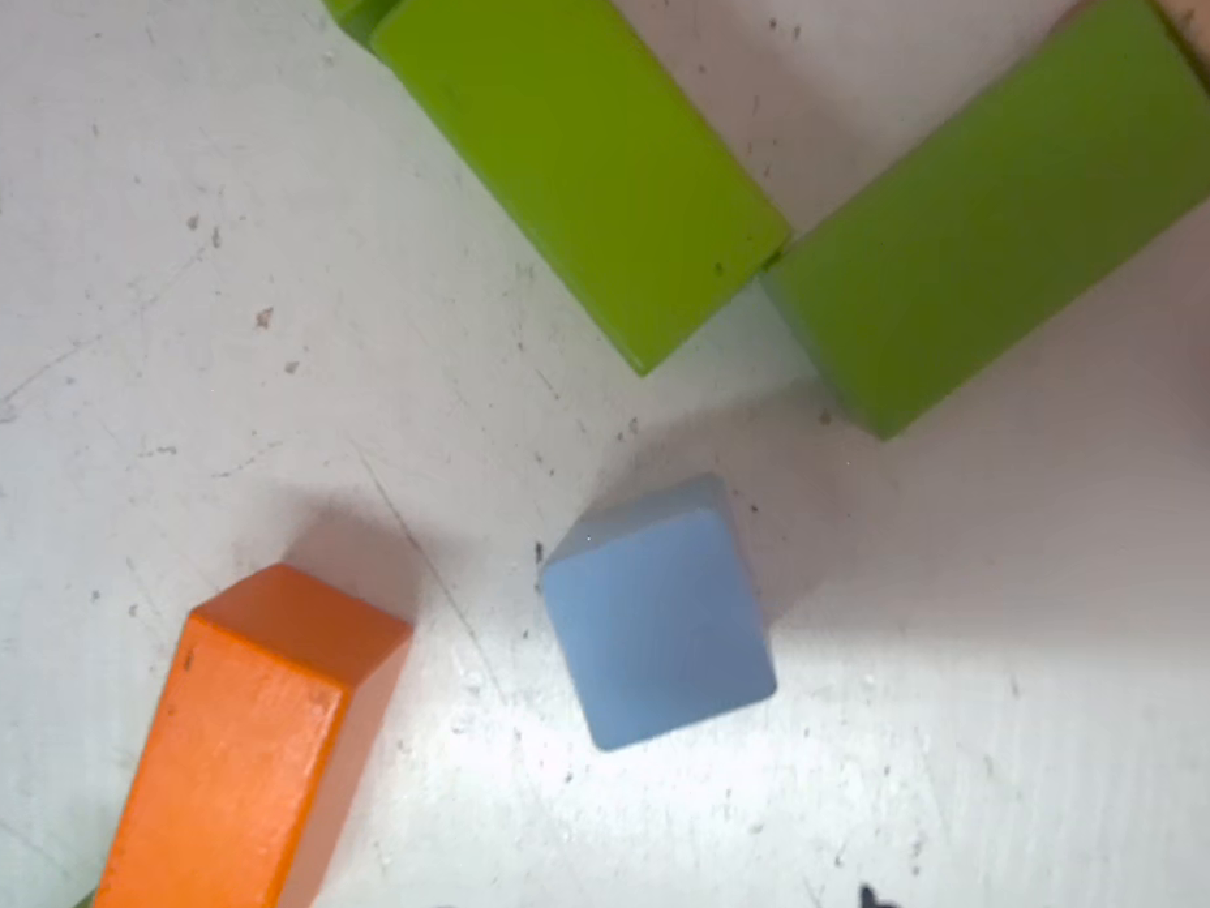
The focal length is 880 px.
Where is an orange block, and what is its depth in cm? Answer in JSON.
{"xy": [288, 659], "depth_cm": 13.9}
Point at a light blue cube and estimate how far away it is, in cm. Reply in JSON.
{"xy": [653, 609], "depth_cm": 13.5}
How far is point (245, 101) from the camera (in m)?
0.16
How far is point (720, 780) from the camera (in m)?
0.17
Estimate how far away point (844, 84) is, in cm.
14.8
